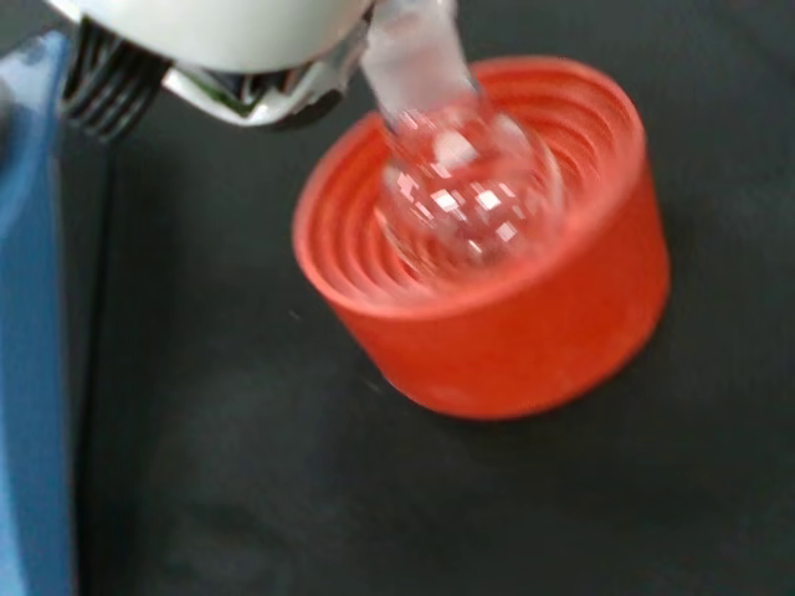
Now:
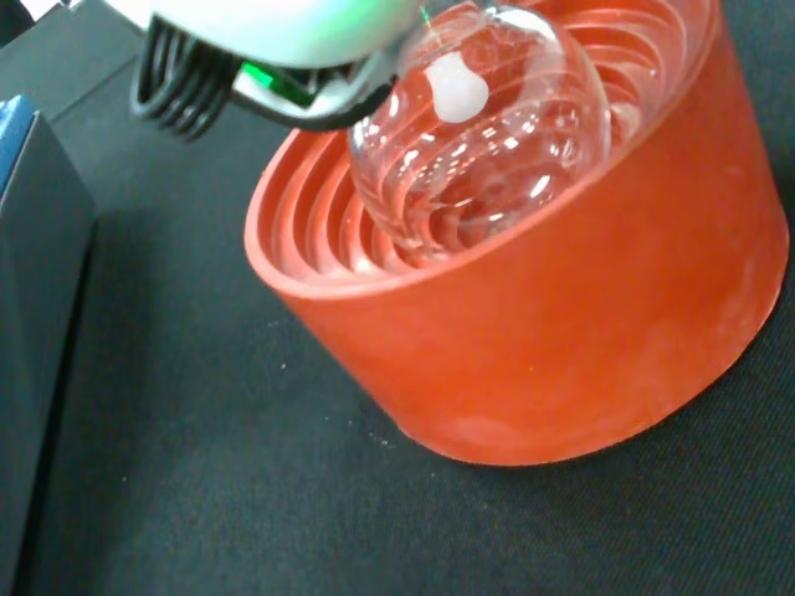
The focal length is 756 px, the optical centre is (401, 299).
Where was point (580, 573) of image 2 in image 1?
[500, 490]
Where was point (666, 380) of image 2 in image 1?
[570, 378]
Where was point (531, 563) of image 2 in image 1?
[470, 481]
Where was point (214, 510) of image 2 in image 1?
[241, 420]
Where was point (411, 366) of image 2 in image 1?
[410, 356]
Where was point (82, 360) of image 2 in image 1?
[112, 278]
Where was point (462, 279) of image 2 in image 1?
[455, 318]
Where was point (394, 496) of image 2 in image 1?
[379, 426]
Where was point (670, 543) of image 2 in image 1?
[557, 478]
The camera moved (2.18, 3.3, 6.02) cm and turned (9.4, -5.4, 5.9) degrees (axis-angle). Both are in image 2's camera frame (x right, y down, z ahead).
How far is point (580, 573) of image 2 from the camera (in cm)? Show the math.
Same point in image 1: (500, 490)
Lens distortion: small
Without the rotation = (500, 490) rotated by (-9.4, 5.4, -5.9) degrees = (609, 618)
Disparity in y = 618 - 573 = 45 px
Pixels from centre = 618 - 299 = 319 px
Depth = (focal length · move down - pixels from centre · move ahead) / disparity = (756 · 3.3 - 319 · 6.02) / 45 = (2494.8 - 1920.38) / 45 = 574.42 / 45 = 12.8 cm
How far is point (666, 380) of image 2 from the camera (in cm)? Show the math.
Same point in image 1: (570, 378)
Lens distortion: small
Without the rotation = (570, 378) rotated by (-9.4, 5.4, -5.9) degrees = (667, 488)
Disparity in y = 488 - 380 = 108 px
Pixels from centre = 488 - 299 = 189 px
Depth = (focal length · move down - pixels from centre · move ahead) / disparity = (756 · 3.3 - 189 · 6.02) / 108 = (2494.8 - 1137.78) / 108 = 1357.02 / 108 = 12.6 cm
